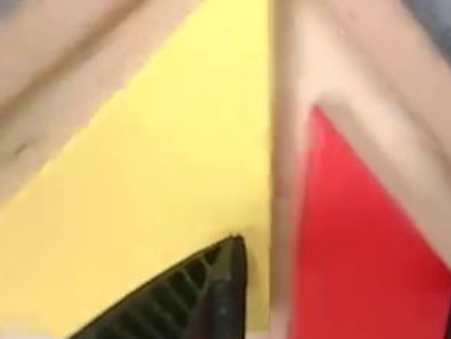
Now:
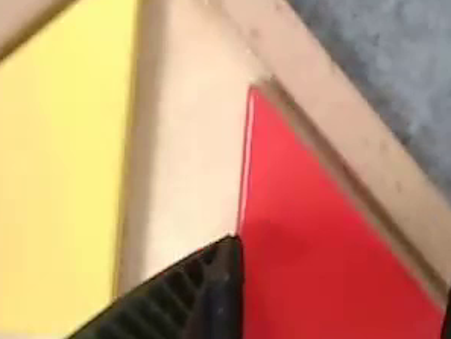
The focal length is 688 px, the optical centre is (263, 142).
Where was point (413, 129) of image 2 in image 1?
out of view
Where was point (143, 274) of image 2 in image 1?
hidden
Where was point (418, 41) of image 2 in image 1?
out of view
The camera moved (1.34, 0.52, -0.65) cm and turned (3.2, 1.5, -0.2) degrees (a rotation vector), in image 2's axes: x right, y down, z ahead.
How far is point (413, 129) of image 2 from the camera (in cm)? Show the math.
Match in image 1: out of view, so can't triangulate
Depth by eye ≈ 13.7 cm
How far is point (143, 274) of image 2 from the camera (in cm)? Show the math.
Match in image 1: hidden, so can't triangulate
Depth by eye ≈ 13.7 cm
